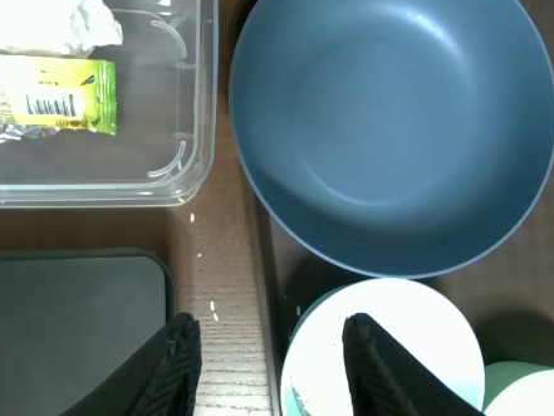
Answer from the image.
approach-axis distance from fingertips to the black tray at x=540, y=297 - 16.1 cm
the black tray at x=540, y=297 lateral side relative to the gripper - right
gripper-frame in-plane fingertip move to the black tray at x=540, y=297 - 19.9 cm right, 12.8 cm down
